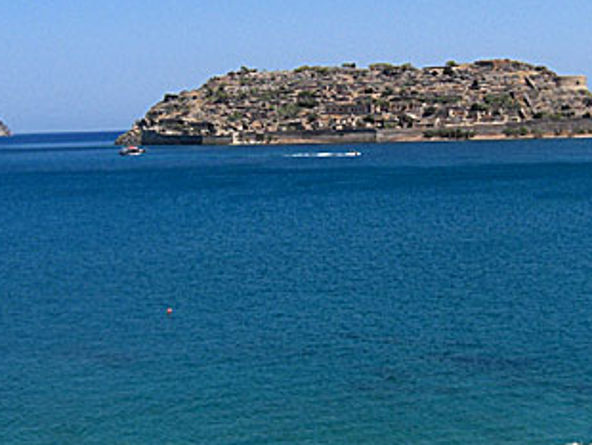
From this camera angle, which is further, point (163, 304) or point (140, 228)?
point (140, 228)

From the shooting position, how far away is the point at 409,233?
38.7 metres

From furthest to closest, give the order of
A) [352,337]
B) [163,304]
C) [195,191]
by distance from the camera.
[195,191], [163,304], [352,337]

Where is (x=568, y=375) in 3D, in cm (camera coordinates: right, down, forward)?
(482, 270, 1731)

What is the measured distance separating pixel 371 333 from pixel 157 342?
4.56 metres

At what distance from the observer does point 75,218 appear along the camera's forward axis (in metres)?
49.2

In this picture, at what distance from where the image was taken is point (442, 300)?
24508 millimetres

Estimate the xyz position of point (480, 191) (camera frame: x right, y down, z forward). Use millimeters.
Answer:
(10925, -1796, 57506)

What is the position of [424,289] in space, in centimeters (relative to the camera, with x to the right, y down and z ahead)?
(346, 178, 2623)

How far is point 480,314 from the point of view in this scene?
74.5 ft

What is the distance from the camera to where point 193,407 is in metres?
16.6

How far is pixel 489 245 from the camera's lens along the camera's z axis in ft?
114

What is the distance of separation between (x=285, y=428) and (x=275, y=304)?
31.5 feet

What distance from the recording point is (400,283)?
1074 inches

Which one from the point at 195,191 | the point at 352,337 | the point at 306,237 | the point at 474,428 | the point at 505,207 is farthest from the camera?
the point at 195,191

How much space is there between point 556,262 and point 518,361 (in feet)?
41.1

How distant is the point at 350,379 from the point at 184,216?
3129 centimetres

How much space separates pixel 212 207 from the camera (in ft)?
172

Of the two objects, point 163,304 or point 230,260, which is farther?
point 230,260

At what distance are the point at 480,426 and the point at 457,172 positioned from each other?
62726 millimetres

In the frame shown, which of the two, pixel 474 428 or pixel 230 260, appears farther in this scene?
pixel 230 260

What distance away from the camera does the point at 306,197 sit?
56.9 m

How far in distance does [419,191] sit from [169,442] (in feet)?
148
